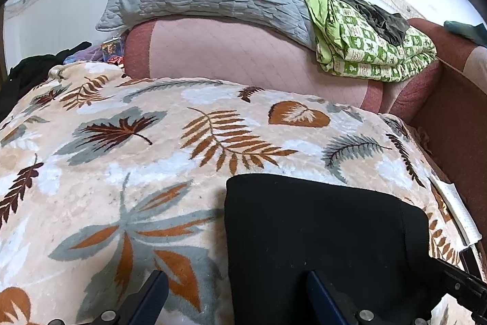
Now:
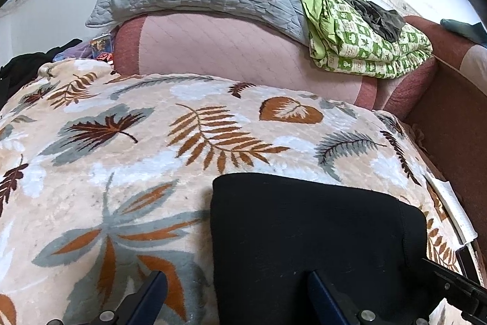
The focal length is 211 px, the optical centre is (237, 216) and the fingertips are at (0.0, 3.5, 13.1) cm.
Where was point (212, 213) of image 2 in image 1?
[226, 211]
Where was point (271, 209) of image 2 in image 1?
[282, 208]
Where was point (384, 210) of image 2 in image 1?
[385, 209]
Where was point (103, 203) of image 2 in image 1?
[121, 201]
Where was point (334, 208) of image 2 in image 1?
[340, 208]
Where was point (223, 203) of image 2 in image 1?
[236, 202]
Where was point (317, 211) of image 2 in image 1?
[323, 210]
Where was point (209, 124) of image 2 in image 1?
[220, 128]
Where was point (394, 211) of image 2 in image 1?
[395, 210]
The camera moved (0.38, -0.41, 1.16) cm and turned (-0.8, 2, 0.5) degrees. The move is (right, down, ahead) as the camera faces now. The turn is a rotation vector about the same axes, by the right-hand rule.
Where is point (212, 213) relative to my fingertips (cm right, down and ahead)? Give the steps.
Same point in image 1: (226, 211)
Lens distortion: small
With the camera's turn undone = (226, 211) rotated by (0.8, -2, -0.5) degrees = (219, 208)
Parallax in x = 219 - 212 = 7 px, too small to triangulate
Depth by eye ≈ 15.1 cm
Right of the camera = (x - centre x) * depth / focal length = (212 - 237) * 15.1 / 211 = -1.8 cm
Down from the camera = (y - centre y) * depth / focal length = (213 - 216) * 15.1 / 211 = -0.2 cm
Offset = (right, down, depth) - fingertips = (-1.8, -0.2, 15.1) - (0.0, 3.5, 13.1) = (-1.8, -3.7, 2.0) cm
Between the fingers? no
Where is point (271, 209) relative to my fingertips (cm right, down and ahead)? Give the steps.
Same point in image 1: (282, 208)
Lens distortion: small
With the camera's turn undone = (282, 208) rotated by (0.8, -2, -0.5) degrees = (274, 205)
Parallax in y = 205 - 209 = -4 px, too small to triangulate
Depth by eye ≈ 14.4 cm
Right of the camera = (x - centre x) * depth / focal length = (271 - 237) * 14.4 / 211 = 2.3 cm
Down from the camera = (y - centre y) * depth / focal length = (209 - 216) * 14.4 / 211 = -0.5 cm
Offset = (right, down, depth) - fingertips = (2.3, -0.5, 14.4) - (0.0, 3.5, 13.1) = (2.3, -4.0, 1.3) cm
Between the fingers? no
